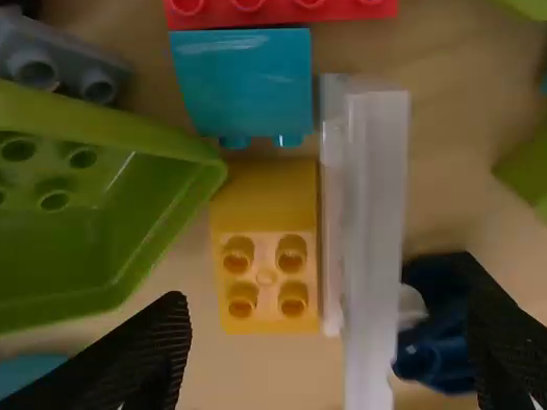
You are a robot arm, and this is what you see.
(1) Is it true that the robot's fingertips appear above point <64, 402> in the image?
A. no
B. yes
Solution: B.
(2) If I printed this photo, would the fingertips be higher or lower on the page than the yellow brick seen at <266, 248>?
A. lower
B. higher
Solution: A.
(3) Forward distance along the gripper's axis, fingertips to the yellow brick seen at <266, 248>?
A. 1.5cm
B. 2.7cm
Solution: B.
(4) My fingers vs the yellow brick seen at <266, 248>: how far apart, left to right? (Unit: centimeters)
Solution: 1.8cm to the left
